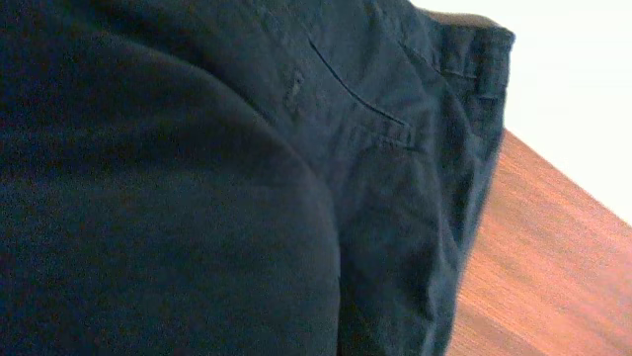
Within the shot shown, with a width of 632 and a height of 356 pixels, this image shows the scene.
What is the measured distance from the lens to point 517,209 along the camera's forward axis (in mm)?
268

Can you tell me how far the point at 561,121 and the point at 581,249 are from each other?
0.405 feet

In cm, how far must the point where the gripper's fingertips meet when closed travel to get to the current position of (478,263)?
20.3

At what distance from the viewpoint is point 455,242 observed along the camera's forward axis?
24.3 centimetres

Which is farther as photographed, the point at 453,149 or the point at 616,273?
the point at 616,273

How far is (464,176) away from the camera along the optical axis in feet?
0.82

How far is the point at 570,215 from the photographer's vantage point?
0.28 m

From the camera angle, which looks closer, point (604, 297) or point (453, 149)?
point (453, 149)

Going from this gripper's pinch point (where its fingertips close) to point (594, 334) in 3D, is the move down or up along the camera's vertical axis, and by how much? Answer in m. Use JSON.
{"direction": "down", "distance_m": 0.099}

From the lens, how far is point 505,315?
0.818 feet

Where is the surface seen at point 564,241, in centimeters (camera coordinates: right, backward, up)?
(21.6, -27.7, -5.5)

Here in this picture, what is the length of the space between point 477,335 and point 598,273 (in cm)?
14.1

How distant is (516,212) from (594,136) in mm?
77

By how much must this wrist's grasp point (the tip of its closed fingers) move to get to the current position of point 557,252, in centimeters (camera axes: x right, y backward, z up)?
(20.8, -17.8, -3.0)

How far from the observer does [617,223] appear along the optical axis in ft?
0.97

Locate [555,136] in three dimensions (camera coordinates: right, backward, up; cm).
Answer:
(19.2, -25.5, 3.4)

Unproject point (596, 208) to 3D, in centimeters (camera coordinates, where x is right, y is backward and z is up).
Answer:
(25.9, -29.3, -2.7)

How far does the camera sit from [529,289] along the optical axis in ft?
0.85

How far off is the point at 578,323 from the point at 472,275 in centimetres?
11.3

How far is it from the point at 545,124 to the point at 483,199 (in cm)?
7.5

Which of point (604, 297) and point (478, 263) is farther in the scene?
point (604, 297)

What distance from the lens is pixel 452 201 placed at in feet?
0.81

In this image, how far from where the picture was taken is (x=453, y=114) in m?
0.25

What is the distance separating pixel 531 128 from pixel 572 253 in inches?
4.65
